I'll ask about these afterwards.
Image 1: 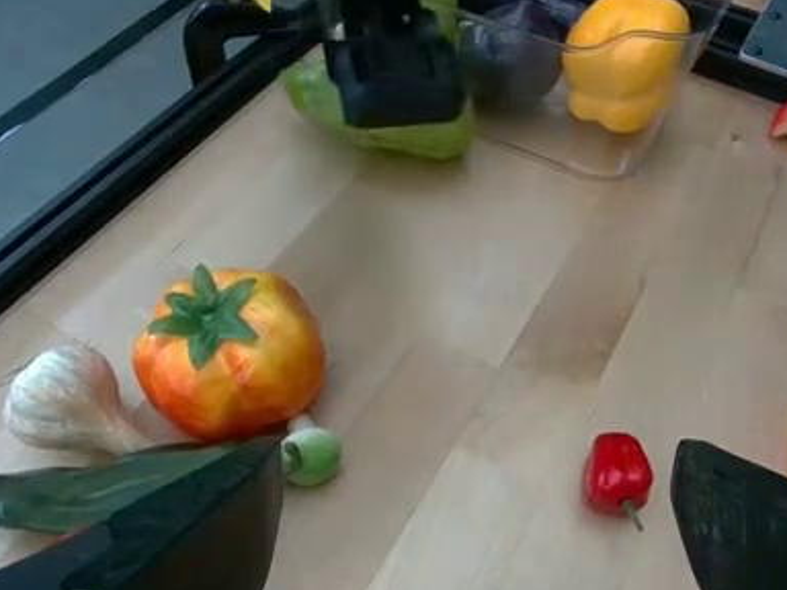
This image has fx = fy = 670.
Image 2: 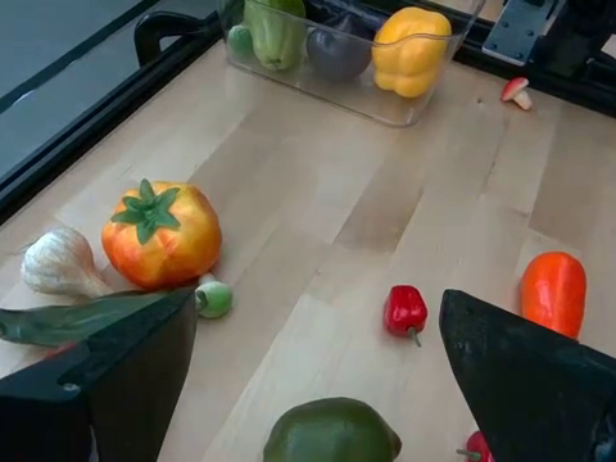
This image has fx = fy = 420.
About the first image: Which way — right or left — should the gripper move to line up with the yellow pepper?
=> right
